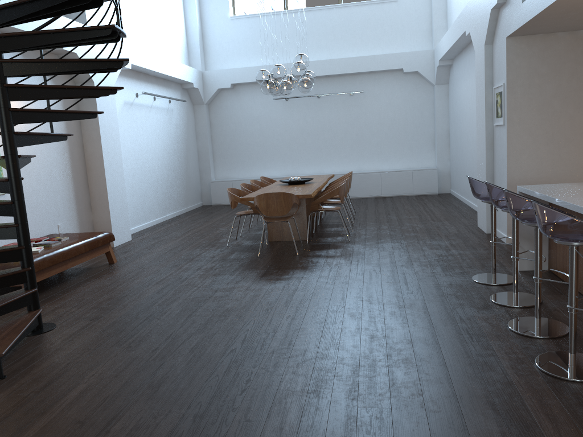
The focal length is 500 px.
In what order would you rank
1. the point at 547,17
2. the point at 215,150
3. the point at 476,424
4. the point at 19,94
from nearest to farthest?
1. the point at 476,424
2. the point at 19,94
3. the point at 547,17
4. the point at 215,150

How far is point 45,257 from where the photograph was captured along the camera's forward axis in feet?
17.6

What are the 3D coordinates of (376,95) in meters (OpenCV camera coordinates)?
(2.06, -2.99, 12.29)

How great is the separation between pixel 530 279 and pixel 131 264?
15.6ft

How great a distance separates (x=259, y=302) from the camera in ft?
15.3

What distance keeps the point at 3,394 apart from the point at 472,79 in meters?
8.48

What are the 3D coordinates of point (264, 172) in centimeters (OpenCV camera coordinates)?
(-70, -118, 1301)

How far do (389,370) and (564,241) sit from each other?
1.26 m

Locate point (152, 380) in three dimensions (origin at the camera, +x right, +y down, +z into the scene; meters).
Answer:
(-0.88, 1.03, 3.20)

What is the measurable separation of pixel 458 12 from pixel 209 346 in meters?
9.02

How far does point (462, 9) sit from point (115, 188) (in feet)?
23.7

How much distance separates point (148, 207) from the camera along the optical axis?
991 cm

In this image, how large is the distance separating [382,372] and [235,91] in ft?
35.2

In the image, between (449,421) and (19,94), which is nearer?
(449,421)

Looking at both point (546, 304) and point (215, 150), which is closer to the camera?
point (546, 304)

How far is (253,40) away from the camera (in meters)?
12.5

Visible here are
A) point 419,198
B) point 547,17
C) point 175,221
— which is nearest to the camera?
point 547,17

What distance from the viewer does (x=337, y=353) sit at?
343 cm

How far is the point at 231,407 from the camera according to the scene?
2.81 meters

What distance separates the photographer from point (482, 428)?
2451mm

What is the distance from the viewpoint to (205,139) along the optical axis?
1280cm

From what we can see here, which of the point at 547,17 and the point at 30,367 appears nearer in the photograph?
the point at 30,367

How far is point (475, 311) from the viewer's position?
13.3 feet
